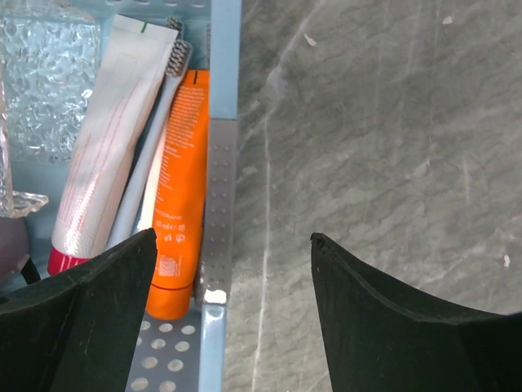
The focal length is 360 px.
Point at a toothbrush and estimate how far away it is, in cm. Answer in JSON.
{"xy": [179, 60], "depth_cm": 19.0}
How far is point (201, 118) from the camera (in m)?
0.189
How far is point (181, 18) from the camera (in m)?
0.197
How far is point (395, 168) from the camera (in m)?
0.219
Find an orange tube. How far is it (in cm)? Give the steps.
Position in the image: (179, 206)
Opposite edges: (169, 319), (190, 70)
Apparent size = √((190 − 169)² + (319 − 70)²) = 250 px
Physical size ≈ 14.9 cm
Distance from the camera = focal length × physical size / apparent size = 360 × 14.9 / 250 = 21.5 cm
